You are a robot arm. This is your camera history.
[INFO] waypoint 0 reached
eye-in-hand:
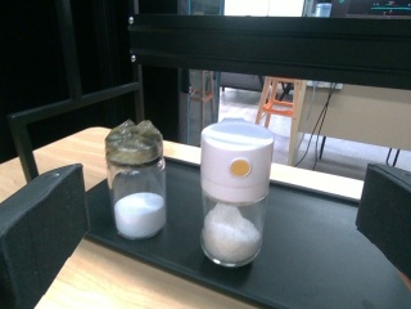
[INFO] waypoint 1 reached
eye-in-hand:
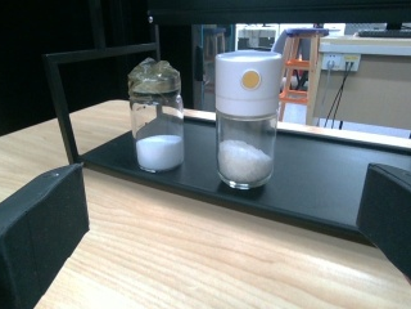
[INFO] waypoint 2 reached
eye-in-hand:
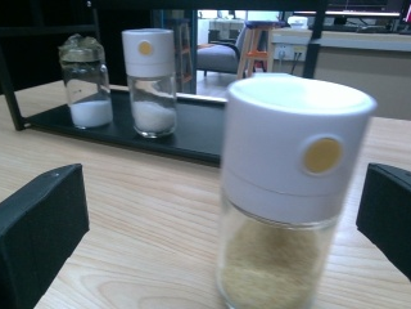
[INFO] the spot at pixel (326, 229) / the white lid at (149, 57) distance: 26.1cm.
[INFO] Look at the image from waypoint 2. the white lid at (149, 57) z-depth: 31.0cm.
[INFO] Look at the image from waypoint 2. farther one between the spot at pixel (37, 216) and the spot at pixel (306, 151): The spot at pixel (306, 151).
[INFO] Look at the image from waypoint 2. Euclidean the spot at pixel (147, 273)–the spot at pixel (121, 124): 26.1cm.
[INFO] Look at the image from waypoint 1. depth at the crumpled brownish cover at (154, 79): 27.8cm.
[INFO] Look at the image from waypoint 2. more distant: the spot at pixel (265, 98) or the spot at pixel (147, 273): The spot at pixel (147, 273).
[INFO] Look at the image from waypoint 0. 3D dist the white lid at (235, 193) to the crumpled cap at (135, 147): 10.1cm.
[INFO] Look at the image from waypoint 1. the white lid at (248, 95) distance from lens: 23.6cm.
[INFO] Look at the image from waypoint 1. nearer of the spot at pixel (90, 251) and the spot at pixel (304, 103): The spot at pixel (90, 251).
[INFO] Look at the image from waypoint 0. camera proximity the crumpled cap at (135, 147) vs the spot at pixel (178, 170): The crumpled cap at (135, 147).
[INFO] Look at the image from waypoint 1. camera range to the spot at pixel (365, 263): 21.5cm.
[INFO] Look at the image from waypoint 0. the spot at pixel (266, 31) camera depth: 31.9cm.
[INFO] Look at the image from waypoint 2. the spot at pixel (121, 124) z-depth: 40.3cm.
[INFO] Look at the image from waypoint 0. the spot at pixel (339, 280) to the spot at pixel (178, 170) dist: 25.4cm.
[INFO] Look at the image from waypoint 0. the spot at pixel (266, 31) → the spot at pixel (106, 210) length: 28.2cm.
